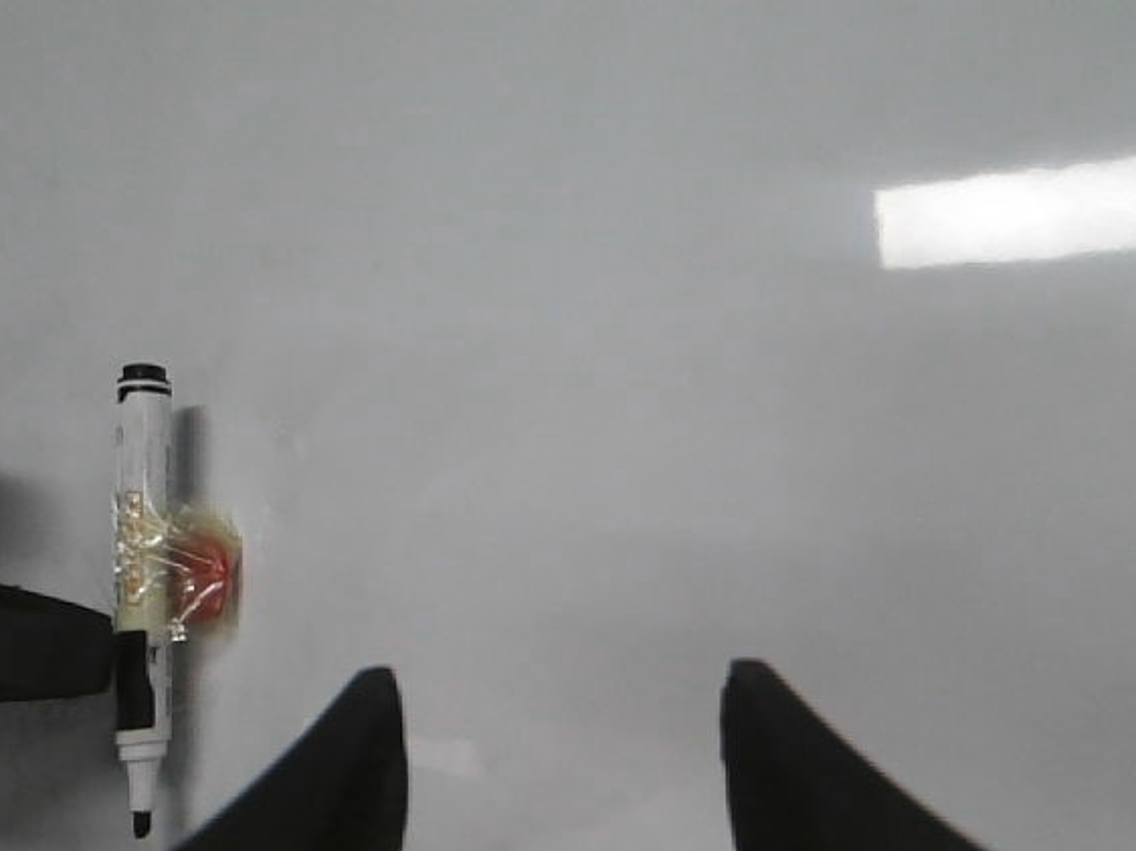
Q: What is the longest dimension of the marker, in cm?
A: 14.7
